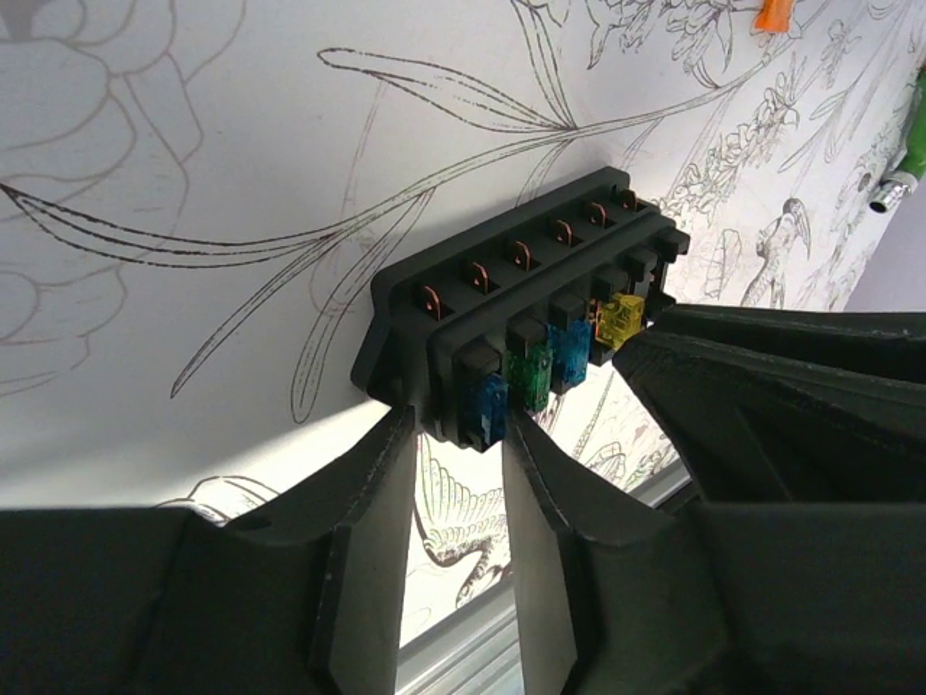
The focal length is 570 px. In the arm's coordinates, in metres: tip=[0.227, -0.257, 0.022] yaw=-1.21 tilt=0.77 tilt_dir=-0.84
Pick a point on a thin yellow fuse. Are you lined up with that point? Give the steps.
Thin yellow fuse: at (622, 314)
Going straight down, the gripper lands at: (440, 417)
Offset right in the image: about 0.051 m
Offset up in the image: about 0.018 m
Image right, in the arm's axes = (cos(yaw), sin(yaw)) = (cos(-1.21), sin(-1.21)) = (0.353, -0.936)
Image up, in the arm's axes = (-sin(yaw), cos(yaw)) = (0.936, 0.353)
Move = offset right * image right + offset up * image up = 0.051 * (0.353, -0.936) + 0.018 * (0.936, 0.353) = (0.035, -0.041) m
New position = tip + move = (0.227, -0.257) + (0.035, -0.041) = (0.262, -0.298) m
Distance to move = sqrt(0.035^2 + (-0.041)^2) = 0.054 m
Lined up (within 0.02 m)? 0.054 >= 0.02, so no
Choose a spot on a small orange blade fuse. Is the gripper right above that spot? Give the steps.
Small orange blade fuse: at (773, 20)
Going straight down, the gripper lands at: (440, 417)
Offset right in the image: about 0.172 m
Offset up in the image: about 0.079 m
Image right, in the arm's axes = (cos(yaw), sin(yaw)) = (cos(-1.21), sin(-1.21)) = (0.353, -0.936)
Image up, in the arm's axes = (-sin(yaw), cos(yaw)) = (0.936, 0.353)
Move = offset right * image right + offset up * image up = 0.172 * (0.353, -0.936) + 0.079 * (0.936, 0.353) = (0.135, -0.133) m
New position = tip + move = (0.227, -0.257) + (0.135, -0.133) = (0.362, -0.390) m
Distance to move = sqrt(0.135^2 + (-0.133)^2) = 0.190 m
Lined up (within 0.02 m)? 0.190 >= 0.02, so no
